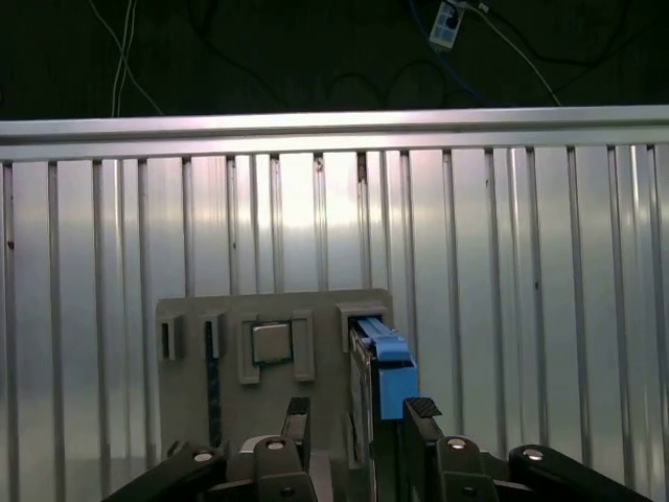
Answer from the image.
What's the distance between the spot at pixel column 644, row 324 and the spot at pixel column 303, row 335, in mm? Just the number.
323

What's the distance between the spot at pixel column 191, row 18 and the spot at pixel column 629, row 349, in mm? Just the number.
1332

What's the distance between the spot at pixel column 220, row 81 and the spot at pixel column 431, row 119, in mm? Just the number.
997

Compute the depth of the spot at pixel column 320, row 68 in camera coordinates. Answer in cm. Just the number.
121.7

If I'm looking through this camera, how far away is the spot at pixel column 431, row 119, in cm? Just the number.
38.6

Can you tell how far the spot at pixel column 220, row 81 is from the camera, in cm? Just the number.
120.5

